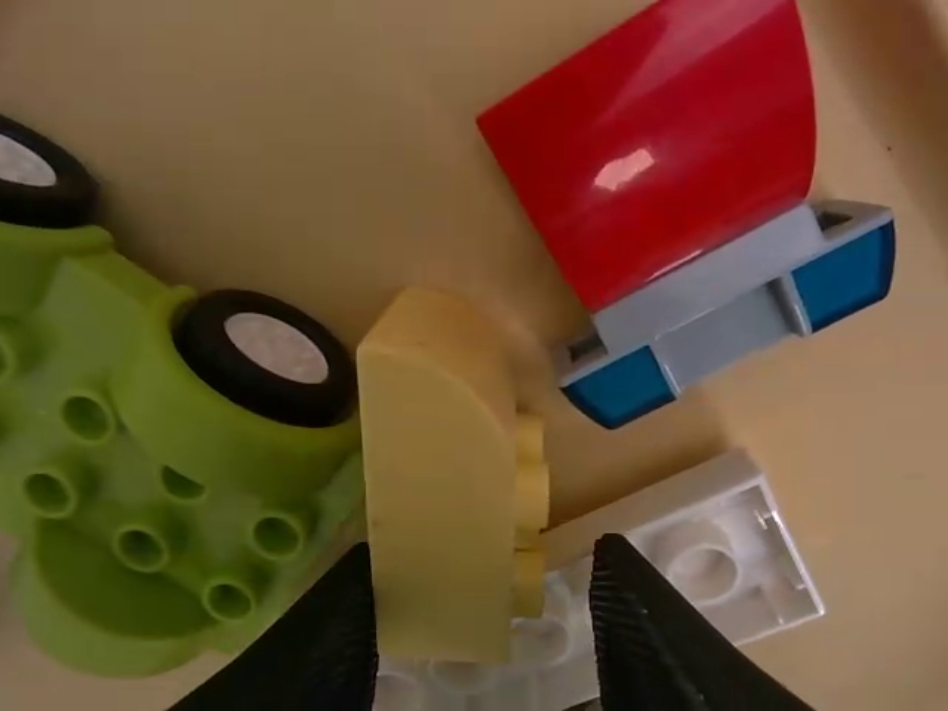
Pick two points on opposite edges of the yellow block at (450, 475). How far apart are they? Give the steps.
Actual size ≈ 2.4 cm
Endpoints: (367, 481), (547, 469)
Size in the image = √((547 − 367)² + (481 − 469)²) = 180 px
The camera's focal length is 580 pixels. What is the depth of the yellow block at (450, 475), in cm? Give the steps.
Depth = focal length × actual size / size in the image = 580 × 2.4 / 180 = 7.7 cm
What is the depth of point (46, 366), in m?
0.08
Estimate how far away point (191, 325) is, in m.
0.08
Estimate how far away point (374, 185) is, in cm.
9.3
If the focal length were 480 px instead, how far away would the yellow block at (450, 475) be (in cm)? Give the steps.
Depth = focal length × actual size / size in the image = 480 × 2.4 / 180 = 6.4 cm
